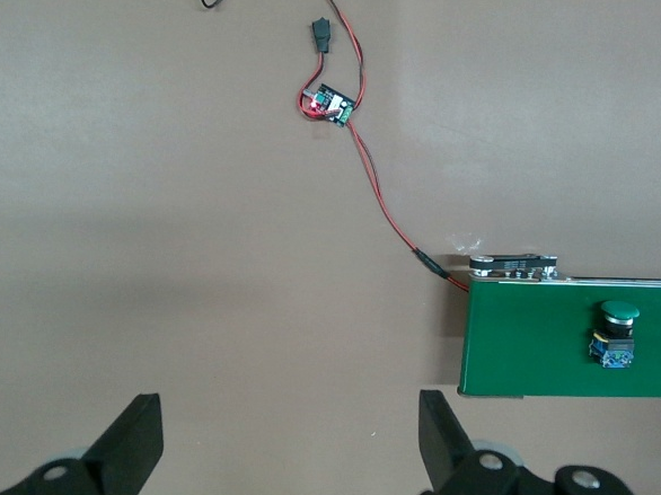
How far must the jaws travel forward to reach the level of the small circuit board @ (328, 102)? About 39.7 centimetres
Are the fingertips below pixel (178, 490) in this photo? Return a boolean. False
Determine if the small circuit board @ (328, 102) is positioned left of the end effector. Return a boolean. False
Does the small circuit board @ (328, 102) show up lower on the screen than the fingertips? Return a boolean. False
